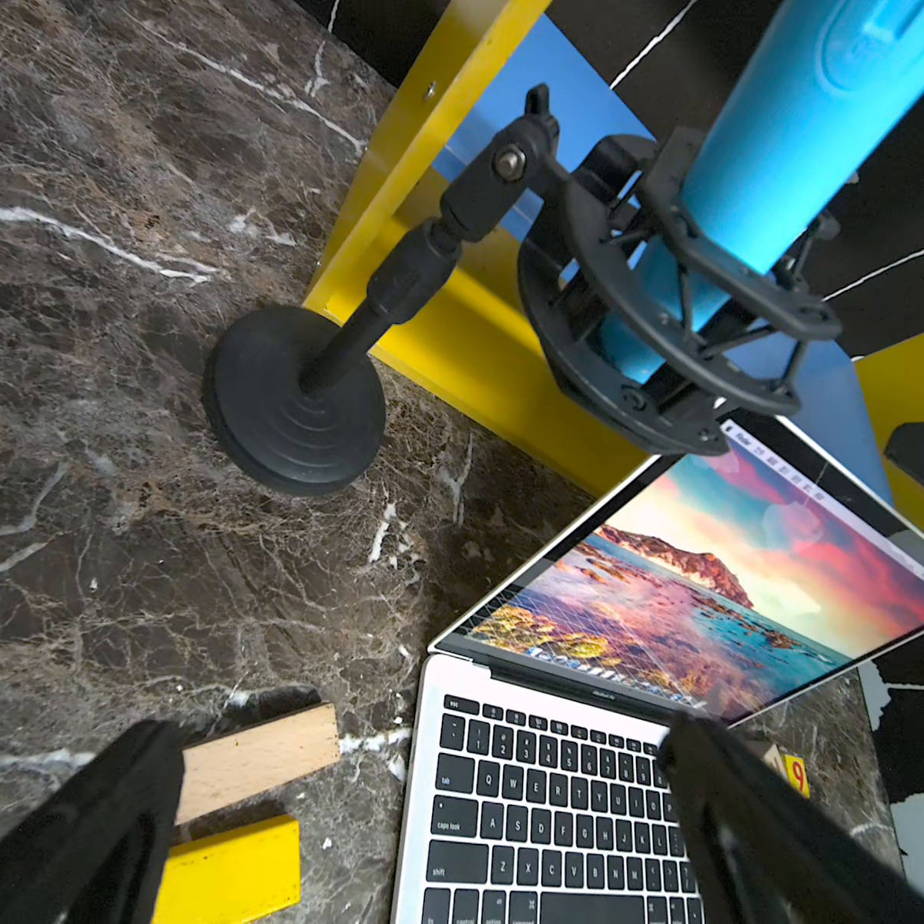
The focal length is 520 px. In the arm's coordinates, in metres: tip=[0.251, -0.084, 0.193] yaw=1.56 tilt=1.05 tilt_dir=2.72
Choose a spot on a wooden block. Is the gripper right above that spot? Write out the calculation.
Wooden block: at (259, 758)
Where the gripper would land: (189, 727)
Gap right in the picture ~ 0.028 m
Gap up in the picture ~ -0.012 m
Picture right, in the arm's axes = (cos(yaw), sin(yaw)) = (cos(1.56), sin(1.56)) = (0.011, 1.000)
Picture up, in the arm's axes = (-sin(yaw), cos(yaw)) = (-1.000, 0.011)
Move = gap right * picture right + gap up * picture up = 0.028 * (0.011, 1.000) + (-0.012) * (-1.000, 0.011) = (0.012, 0.028) m
Goal = tip + move = (0.251, -0.084) + (0.012, 0.028) = (0.263, -0.056) m
Length of the move = sqrt(0.012**2 + 0.028**2) = 0.030 m
Lined up (within 0.02 m)? 0.030 >= 0.02, so no
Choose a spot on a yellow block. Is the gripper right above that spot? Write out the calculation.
Yellow block: at (232, 877)
Where the gripper would land: (189, 727)
Gap right in the picture ~ 0.024 m
Gap up in the picture ~ -0.052 m
Picture right, in the arm's axes = (cos(yaw), sin(yaw)) = (cos(1.56), sin(1.56)) = (0.011, 1.000)
Picture up, in the arm's axes = (-sin(yaw), cos(yaw)) = (-1.000, 0.011)
Move = gap right * picture right + gap up * picture up = 0.024 * (0.011, 1.000) + (-0.052) * (-1.000, 0.011) = (0.052, 0.023) m
Goal = tip + move = (0.251, -0.084) + (0.052, 0.023) = (0.303, -0.061) m
Length of the move = sqrt(0.052**2 + 0.023**2) = 0.057 m
Lined up (within 0.02 m)? 0.057 >= 0.02, so no
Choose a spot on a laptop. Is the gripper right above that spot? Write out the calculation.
Laptop: at (741, 572)
Where the gripper would land: (189, 727)
Gap right in the picture ~ 0.230 m
Gap up in the picture ~ 0.065 m
Picture right, in the arm's axes = (cos(yaw), sin(yaw)) = (cos(1.56), sin(1.56)) = (0.011, 1.000)
Picture up, in the arm's axes = (-sin(yaw), cos(yaw)) = (-1.000, 0.011)
Move = gap right * picture right + gap up * picture up = 0.230 * (0.011, 1.000) + 0.065 * (-1.000, 0.011) = (-0.062, 0.231) m
Goal = tip + move = (0.251, -0.084) + (-0.062, 0.231) = (0.189, 0.147) m
Length of the move = sqrt((-0.062)**2 + 0.231**2) = 0.239 m
Lined up (within 0.02 m)? 0.239 >= 0.02, so no
